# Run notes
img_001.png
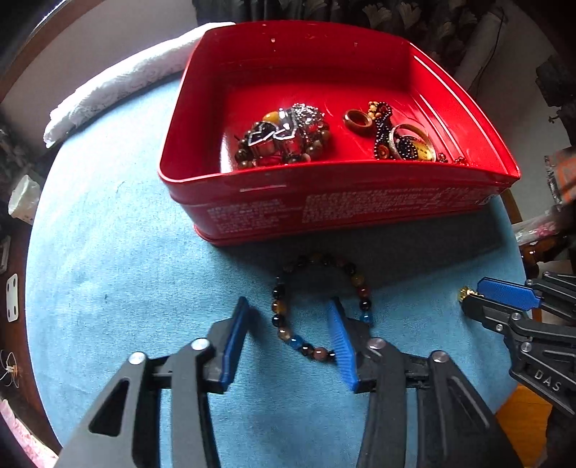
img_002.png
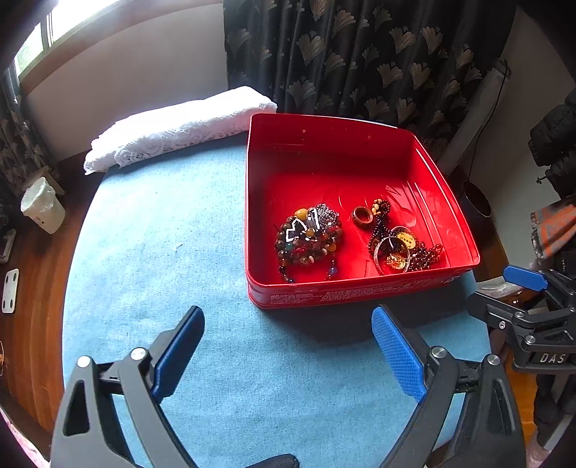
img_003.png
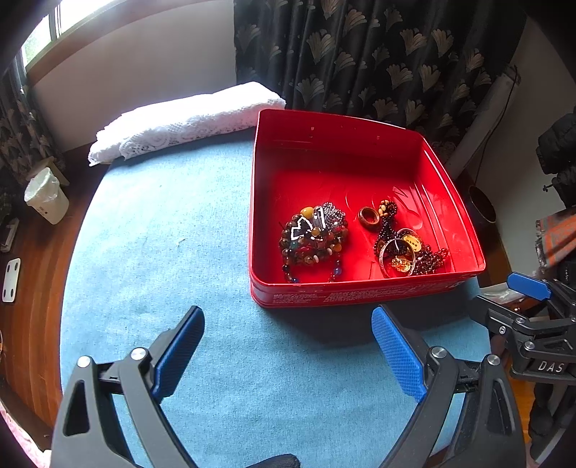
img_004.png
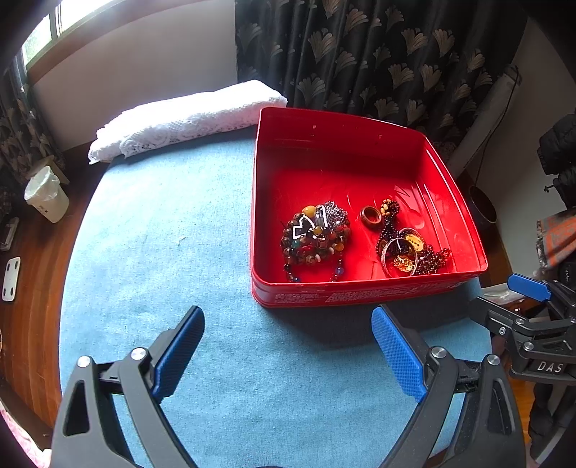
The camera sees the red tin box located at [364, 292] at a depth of 6.5 inches.
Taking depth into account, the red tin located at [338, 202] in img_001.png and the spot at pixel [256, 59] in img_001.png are 8.9 inches apart.
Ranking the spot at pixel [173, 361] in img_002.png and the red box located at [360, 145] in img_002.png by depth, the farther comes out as the red box located at [360, 145] in img_002.png.
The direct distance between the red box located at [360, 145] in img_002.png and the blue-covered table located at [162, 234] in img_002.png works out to 12.0 inches.
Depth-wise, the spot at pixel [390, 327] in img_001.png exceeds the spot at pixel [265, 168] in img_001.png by 1.9 inches.
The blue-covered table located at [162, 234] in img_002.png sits 9.0 inches from the camera.
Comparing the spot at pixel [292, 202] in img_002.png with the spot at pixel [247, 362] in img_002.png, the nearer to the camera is the spot at pixel [247, 362] in img_002.png.
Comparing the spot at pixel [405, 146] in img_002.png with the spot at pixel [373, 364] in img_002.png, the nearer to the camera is the spot at pixel [373, 364] in img_002.png.
